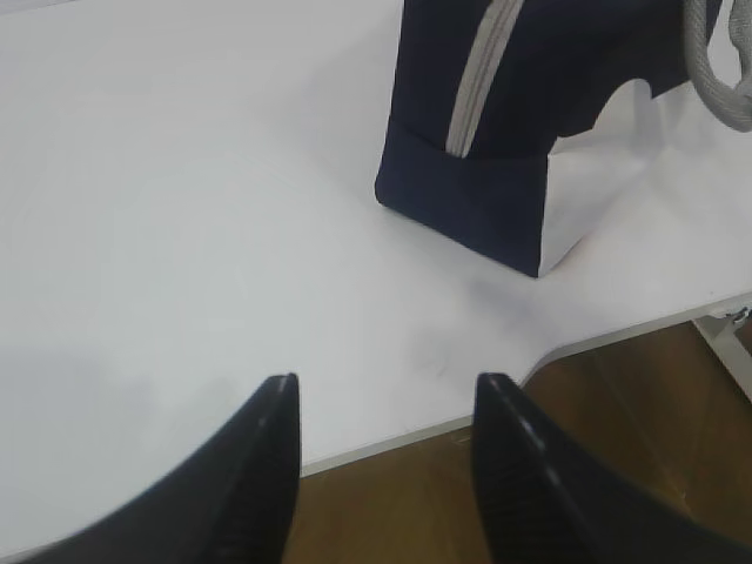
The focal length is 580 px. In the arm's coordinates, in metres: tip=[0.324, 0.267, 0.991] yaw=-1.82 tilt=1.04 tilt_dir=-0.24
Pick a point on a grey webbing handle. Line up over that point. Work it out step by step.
Grey webbing handle: pixel (730, 102)
Spot straight below the gripper: below the image
Error right in the image ≈ 0.185 m
Error up in the image ≈ 0.215 m
Image right, in the arm's axes = (cos(yaw), sin(yaw)) = (cos(-1.82), sin(-1.82)) = (-0.247, -0.969)
Image up, in the arm's axes = (-sin(yaw), cos(yaw)) = (0.969, -0.247)
Move = error right · image right + error up · image up = 0.185 · (-0.247, -0.969) + 0.215 · (0.969, -0.247) = (0.163, -0.232) m
Target = tip + move = (0.324, 0.267) + (0.163, -0.232) = (0.487, 0.035) m
Length of the move = √(0.163² + (-0.232)²) = 0.284 m
Lined up to begin with (within 0.02 m)? 0.284 ≥ 0.02, so no
